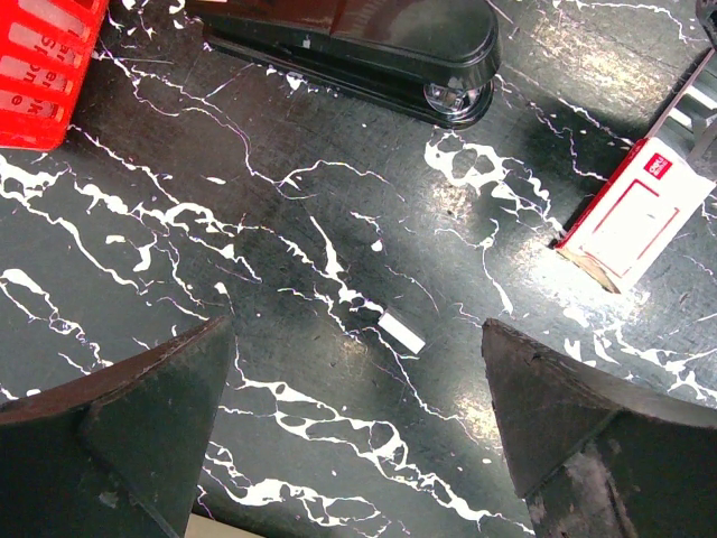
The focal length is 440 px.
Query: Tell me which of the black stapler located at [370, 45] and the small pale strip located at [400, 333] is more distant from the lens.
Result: That would be the small pale strip.
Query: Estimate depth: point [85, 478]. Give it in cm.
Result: I'd say 7.1 cm.
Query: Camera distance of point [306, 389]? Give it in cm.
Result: Around 24.5 cm.
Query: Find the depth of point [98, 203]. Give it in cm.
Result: Maybe 24.6 cm.
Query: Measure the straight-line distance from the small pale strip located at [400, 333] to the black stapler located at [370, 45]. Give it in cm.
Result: approx 13.4 cm
